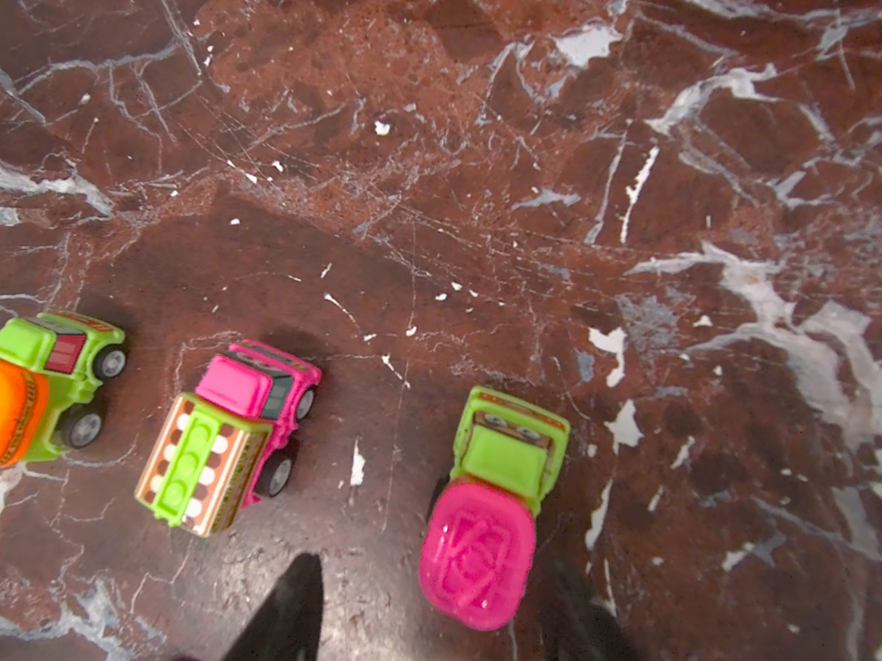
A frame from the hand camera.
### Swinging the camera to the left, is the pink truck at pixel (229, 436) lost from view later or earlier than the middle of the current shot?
later

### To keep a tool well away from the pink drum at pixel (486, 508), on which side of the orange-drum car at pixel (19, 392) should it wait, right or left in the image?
left

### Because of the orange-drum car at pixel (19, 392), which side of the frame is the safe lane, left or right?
right

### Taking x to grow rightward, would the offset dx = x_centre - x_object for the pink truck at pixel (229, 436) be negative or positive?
positive

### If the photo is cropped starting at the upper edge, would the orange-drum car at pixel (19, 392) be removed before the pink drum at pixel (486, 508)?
yes

